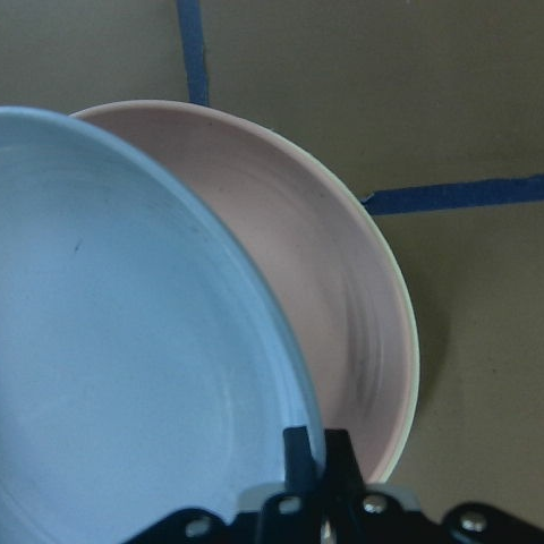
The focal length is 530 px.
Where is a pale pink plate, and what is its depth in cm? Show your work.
Location: (319, 249)
Edge pixels: (171, 102), (415, 406)
Size in the image = √((415 − 171)² + (406 − 102)²) = 390 px
Real size ≈ 14.7 cm
Depth = focal length × real size / size in the image = 530 × 14.7 / 390 = 20.0 cm
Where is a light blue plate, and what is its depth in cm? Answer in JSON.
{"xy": [110, 376], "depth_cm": 19.0}
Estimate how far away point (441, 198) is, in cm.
20.8
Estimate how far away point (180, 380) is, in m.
0.182
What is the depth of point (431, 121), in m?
0.204
